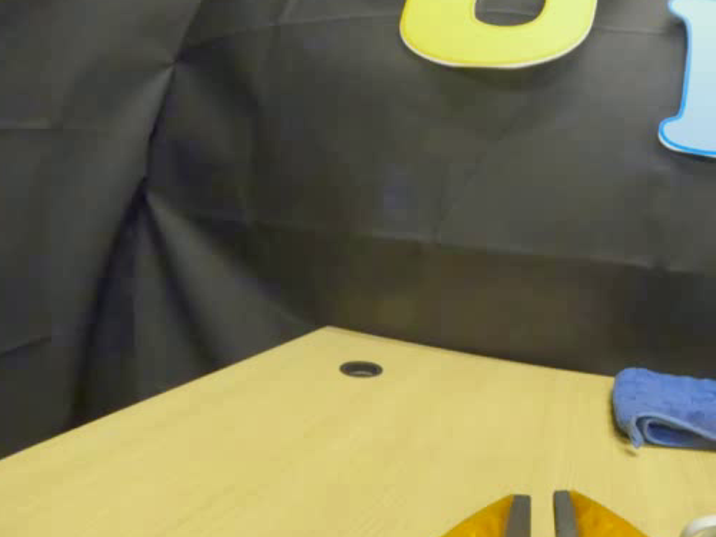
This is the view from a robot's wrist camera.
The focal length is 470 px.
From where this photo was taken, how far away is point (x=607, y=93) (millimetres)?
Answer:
558mm
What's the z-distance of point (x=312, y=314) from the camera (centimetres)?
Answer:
83.9cm
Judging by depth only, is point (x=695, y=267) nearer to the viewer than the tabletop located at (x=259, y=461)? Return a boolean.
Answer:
False
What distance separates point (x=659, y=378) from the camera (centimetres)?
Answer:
50.7cm
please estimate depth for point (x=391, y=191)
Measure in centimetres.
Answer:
70.4cm
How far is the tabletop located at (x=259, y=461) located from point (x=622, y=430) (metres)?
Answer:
0.394m
